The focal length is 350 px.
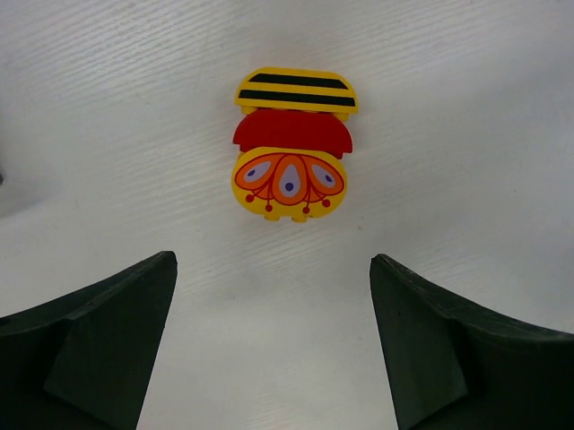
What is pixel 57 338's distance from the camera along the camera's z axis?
0.239ft

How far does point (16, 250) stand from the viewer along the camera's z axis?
0.748ft

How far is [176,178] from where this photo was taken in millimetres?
217

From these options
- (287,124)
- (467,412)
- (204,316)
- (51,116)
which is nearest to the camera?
(467,412)

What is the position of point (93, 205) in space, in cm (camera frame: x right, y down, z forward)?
(-12.0, -0.9, 22.0)

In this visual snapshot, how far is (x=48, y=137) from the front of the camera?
0.20 metres

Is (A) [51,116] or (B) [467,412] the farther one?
(A) [51,116]

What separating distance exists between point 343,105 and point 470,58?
8.8 cm

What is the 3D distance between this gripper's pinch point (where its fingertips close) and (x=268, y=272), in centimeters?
9.6

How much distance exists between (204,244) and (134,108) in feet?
0.30

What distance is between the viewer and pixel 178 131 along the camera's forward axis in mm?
206

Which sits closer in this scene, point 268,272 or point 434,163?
point 434,163

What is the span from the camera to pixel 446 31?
0.19 m

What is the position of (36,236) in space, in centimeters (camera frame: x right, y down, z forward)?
(-16.1, 1.0, 22.5)

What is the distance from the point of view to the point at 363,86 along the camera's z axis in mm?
202

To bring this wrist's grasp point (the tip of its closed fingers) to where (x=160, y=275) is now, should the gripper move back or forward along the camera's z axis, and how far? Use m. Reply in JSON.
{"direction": "back", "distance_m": 0.018}

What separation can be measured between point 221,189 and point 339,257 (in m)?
0.09

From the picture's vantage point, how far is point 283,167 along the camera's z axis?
0.611 ft

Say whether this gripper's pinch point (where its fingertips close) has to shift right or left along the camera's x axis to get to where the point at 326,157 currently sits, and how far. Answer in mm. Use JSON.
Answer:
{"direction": "right", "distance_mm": 28}

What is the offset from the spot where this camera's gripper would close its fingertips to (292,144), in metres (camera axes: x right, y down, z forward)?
(0.010, -0.056, 0.032)

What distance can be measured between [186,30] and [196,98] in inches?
1.39

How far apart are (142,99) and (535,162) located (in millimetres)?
247

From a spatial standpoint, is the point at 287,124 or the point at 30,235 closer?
the point at 287,124

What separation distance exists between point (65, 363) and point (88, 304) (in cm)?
1.7

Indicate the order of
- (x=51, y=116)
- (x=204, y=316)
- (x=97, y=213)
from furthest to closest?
(x=204, y=316), (x=97, y=213), (x=51, y=116)

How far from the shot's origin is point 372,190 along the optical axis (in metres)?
0.23

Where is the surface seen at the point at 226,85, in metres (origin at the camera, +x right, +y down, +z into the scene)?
(-0.032, -0.077, 0.199)
